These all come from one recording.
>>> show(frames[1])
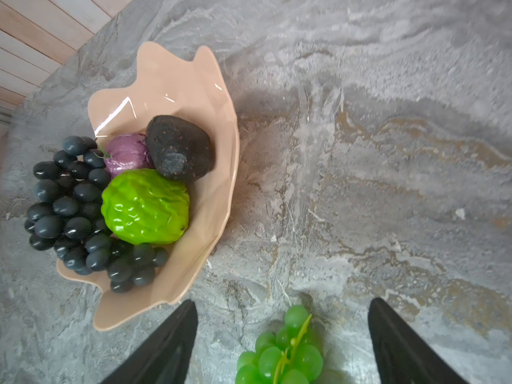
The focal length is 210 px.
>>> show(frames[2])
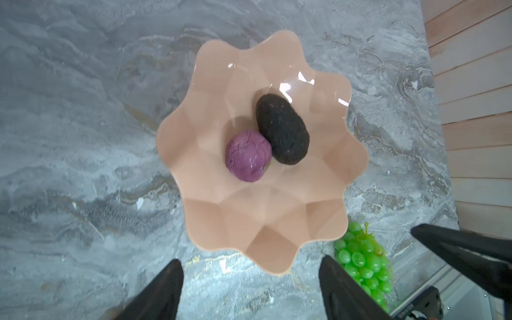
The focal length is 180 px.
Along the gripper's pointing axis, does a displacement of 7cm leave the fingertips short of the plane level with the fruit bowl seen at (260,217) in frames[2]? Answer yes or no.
yes
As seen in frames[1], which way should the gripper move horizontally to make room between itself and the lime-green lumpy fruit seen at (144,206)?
right
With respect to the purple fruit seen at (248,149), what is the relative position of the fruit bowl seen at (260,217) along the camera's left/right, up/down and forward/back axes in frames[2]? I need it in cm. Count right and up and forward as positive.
1.6, -8.2, 4.3
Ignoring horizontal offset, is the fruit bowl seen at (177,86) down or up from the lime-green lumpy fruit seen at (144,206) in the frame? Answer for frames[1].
up
